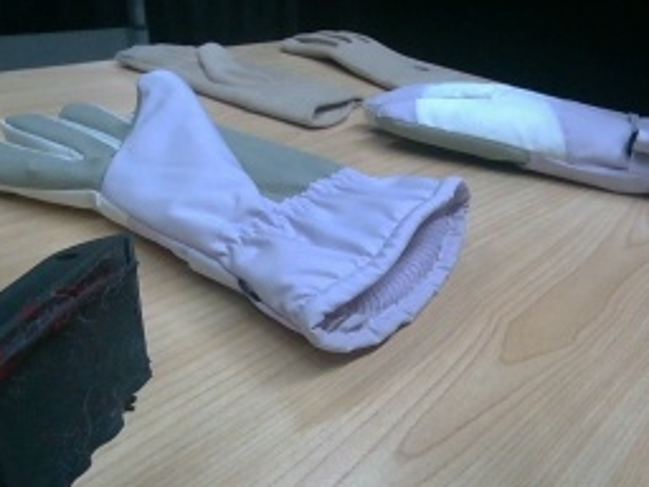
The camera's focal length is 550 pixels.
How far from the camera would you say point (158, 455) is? ~155 mm.
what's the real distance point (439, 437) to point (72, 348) ~124 mm.
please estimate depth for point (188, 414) ~168 mm.
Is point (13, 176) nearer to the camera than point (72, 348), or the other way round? Point (72, 348).
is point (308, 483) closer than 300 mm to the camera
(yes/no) Yes.
